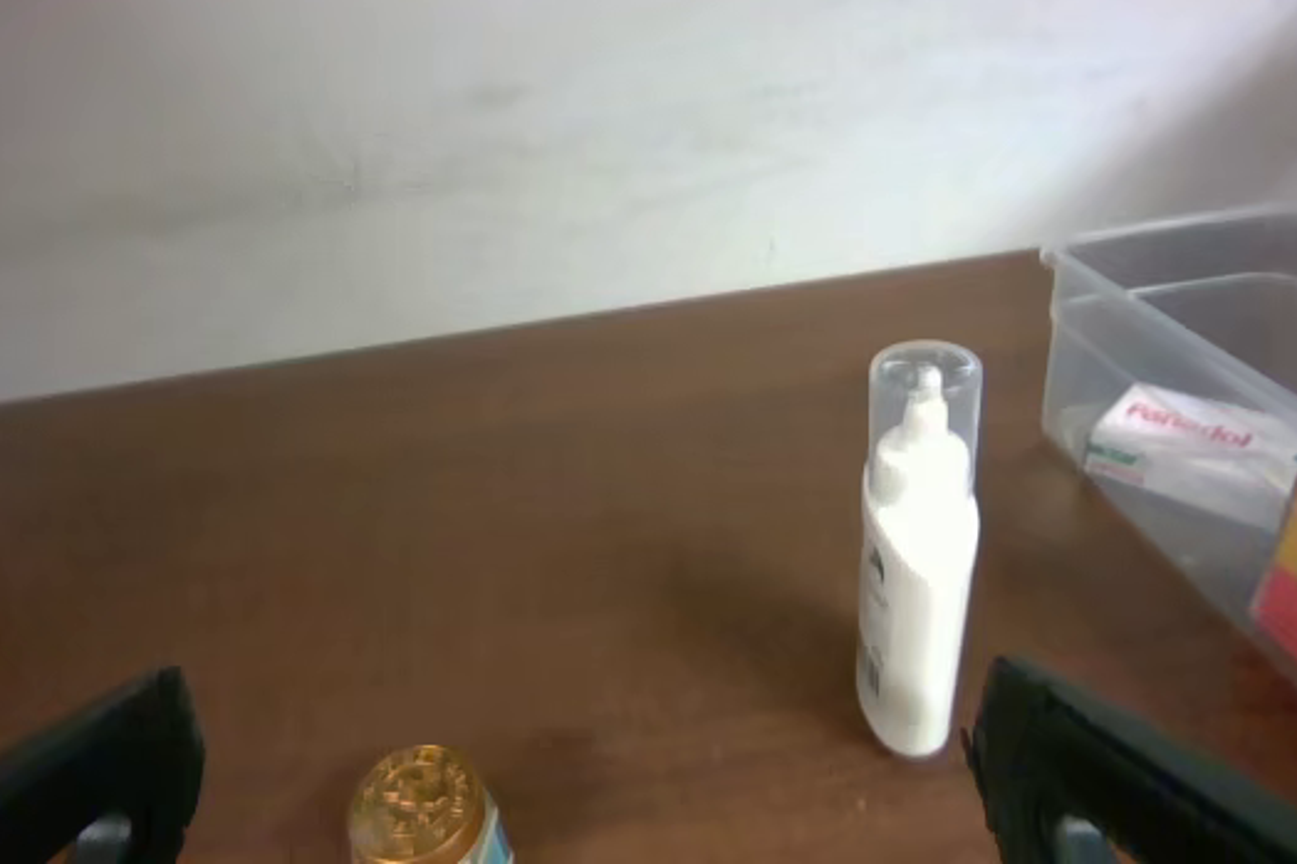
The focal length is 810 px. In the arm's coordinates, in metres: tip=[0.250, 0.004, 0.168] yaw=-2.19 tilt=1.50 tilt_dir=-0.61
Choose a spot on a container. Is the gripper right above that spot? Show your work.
Container: at (1216, 305)
Spot straight below the gripper: below the picture
Gap right in the picture ≈ 0.300 m
Gap up in the picture ≈ 0.307 m
Picture right, in the arm's axes = (cos(yaw), sin(yaw)) = (cos(-2.19), sin(-2.19)) = (-0.580, -0.814)
Picture up, in the arm's axes = (-sin(yaw), cos(yaw)) = (0.814, -0.580)
Move = gap right * picture right + gap up * picture up = 0.300 * (-0.580, -0.814) + 0.307 * (0.814, -0.580) = (0.076, -0.422) m
New position = tip + move = (0.250, 0.004) + (0.076, -0.422) = (0.326, -0.418) m
Distance to move = sqrt(0.076^2 + (-0.422)^2) = 0.429 m
Lined up (within 0.02 m)? 0.429 >= 0.02, so no
